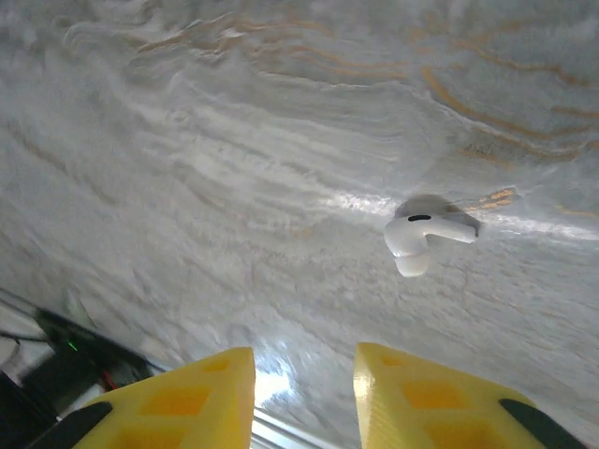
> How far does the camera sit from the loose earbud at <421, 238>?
The loose earbud at <421, 238> has a depth from the camera of 14.7 centimeters.
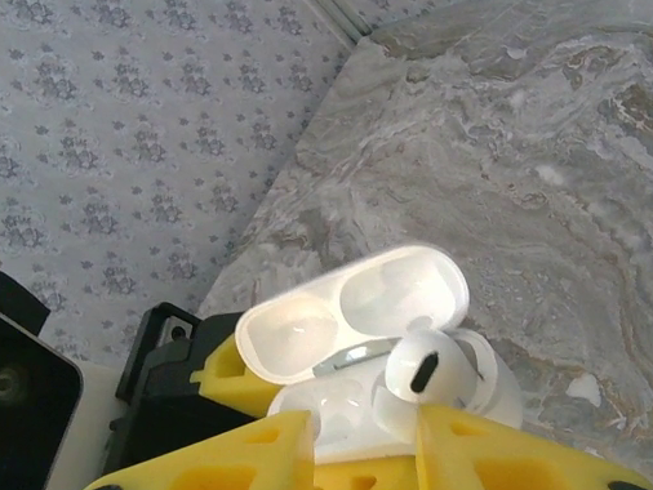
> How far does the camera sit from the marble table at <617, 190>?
The marble table at <617, 190> has a depth from the camera of 34.9 centimeters.
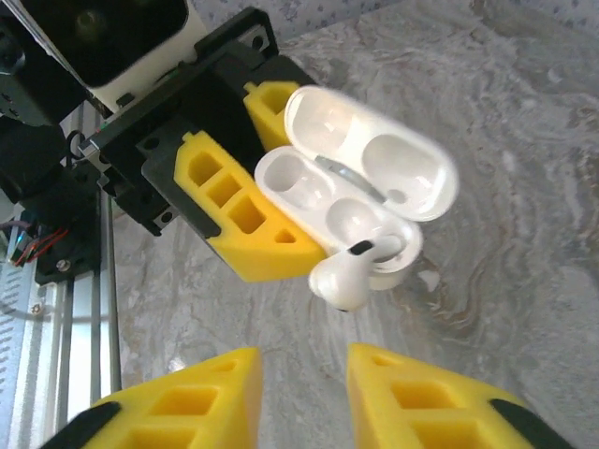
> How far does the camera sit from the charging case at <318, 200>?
The charging case at <318, 200> has a depth from the camera of 10.9 centimeters.
